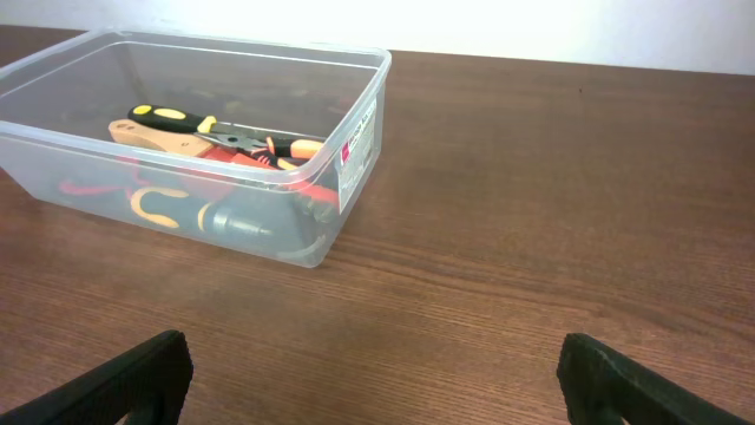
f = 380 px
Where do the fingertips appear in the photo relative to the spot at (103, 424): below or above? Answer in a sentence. In the photo, the fingertips are above the spot at (103, 424).
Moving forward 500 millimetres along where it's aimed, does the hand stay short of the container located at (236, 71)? no
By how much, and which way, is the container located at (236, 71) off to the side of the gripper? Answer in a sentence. The left-right offset of the container located at (236, 71) with respect to the end effector is 14.3 centimetres left.
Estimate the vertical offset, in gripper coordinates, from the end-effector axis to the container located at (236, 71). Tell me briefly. The gripper should go 3.9 centimetres up.
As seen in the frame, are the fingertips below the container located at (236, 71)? Yes.
